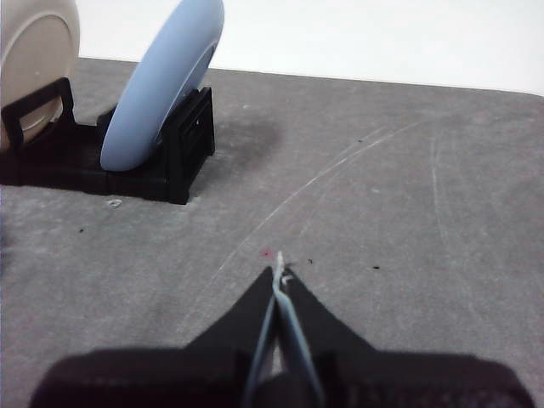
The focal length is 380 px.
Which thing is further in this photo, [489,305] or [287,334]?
[489,305]

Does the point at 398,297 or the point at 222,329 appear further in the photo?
the point at 398,297

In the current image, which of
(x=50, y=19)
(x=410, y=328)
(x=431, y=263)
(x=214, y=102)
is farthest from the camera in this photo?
(x=214, y=102)

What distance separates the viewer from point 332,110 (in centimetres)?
59.2

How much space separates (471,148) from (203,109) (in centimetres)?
34.7

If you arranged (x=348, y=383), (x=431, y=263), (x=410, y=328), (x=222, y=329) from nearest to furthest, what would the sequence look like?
1. (x=348, y=383)
2. (x=222, y=329)
3. (x=410, y=328)
4. (x=431, y=263)

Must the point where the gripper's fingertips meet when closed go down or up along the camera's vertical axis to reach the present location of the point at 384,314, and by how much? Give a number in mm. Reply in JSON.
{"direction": "down", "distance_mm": 53}

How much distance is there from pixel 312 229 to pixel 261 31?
47.5 centimetres

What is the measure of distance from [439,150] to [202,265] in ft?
1.154

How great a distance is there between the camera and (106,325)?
0.251 m

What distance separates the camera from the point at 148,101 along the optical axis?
285 mm

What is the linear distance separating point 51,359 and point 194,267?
0.108m

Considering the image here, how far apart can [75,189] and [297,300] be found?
34.4 cm

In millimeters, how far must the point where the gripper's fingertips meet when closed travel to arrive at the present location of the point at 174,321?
151

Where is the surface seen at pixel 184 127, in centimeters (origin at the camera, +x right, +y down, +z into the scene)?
(-8.5, -6.8, 34.6)

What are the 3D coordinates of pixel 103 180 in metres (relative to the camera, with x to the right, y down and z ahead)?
(-0.166, -0.021, 0.365)

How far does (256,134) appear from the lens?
1.666 ft

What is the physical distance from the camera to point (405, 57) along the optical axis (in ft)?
2.260

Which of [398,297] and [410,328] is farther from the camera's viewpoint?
[398,297]

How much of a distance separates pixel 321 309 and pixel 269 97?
567mm

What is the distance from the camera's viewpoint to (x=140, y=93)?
0.279m

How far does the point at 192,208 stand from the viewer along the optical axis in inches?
14.33

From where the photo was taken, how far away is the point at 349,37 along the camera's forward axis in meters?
0.679

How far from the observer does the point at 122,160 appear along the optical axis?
0.326 meters

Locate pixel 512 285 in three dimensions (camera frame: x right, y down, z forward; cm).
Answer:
(18.3, 6.4, 30.1)

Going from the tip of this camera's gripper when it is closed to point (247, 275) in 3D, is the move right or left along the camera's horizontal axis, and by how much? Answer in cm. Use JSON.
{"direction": "left", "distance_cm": 2.4}

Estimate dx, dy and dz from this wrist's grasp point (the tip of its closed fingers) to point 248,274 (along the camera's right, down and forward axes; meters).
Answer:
(-0.023, 0.029, 0.162)
